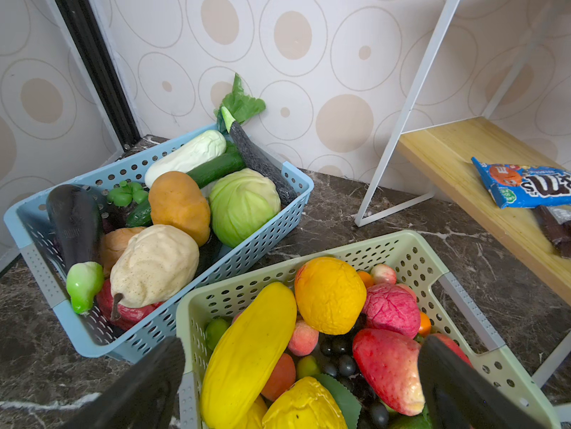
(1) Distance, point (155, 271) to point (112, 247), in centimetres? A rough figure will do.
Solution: 11 cm
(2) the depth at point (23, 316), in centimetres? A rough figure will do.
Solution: 29 cm
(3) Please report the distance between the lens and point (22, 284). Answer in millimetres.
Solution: 309 mm
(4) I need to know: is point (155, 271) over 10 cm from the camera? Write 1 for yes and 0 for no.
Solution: 1
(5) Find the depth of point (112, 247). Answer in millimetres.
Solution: 279 mm
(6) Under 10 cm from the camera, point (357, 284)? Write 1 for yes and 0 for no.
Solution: 0
